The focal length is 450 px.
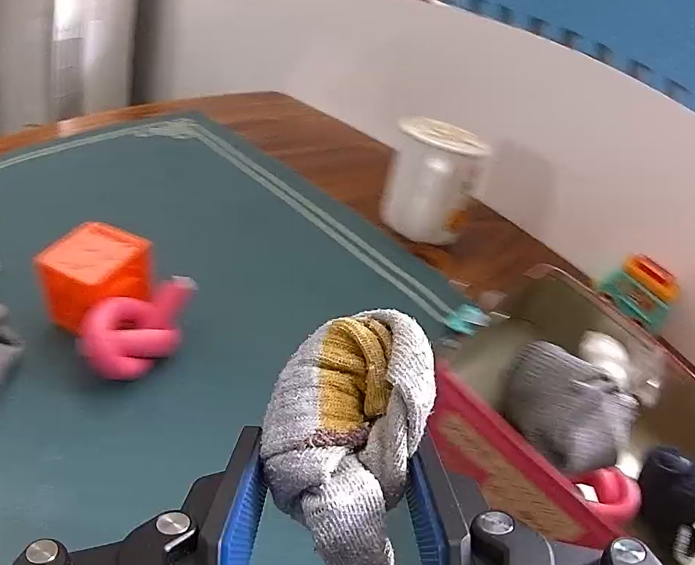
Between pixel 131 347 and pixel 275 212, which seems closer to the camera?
pixel 131 347

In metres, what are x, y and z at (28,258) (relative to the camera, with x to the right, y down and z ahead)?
(-0.265, -0.026, 0.307)

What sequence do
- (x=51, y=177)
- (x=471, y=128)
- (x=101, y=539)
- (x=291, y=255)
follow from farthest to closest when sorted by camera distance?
1. (x=471, y=128)
2. (x=51, y=177)
3. (x=291, y=255)
4. (x=101, y=539)

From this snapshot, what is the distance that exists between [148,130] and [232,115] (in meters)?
0.14

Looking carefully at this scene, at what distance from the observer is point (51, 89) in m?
0.94

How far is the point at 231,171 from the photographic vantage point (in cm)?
47.8

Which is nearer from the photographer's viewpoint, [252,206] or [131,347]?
[131,347]

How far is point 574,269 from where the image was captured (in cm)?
46.9

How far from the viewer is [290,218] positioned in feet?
1.37

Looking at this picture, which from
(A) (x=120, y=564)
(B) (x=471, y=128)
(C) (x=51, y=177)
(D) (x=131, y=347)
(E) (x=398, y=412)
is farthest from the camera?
(B) (x=471, y=128)

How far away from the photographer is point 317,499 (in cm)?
9.2

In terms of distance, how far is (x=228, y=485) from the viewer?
8.5cm

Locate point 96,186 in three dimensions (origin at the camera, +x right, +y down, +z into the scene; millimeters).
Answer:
(-261, -106, 411)

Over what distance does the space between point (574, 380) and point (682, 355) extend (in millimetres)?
313

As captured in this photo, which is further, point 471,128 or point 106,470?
point 471,128

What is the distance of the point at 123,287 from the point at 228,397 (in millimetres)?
95

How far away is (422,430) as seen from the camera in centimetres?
10.4

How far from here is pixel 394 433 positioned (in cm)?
10.1

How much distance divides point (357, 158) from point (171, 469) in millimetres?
466

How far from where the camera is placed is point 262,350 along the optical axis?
0.927 feet

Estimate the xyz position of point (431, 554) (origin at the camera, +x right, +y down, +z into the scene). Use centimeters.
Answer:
(1.7, 5.1, 7.3)

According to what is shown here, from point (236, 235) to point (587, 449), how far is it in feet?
1.03

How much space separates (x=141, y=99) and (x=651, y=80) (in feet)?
4.90
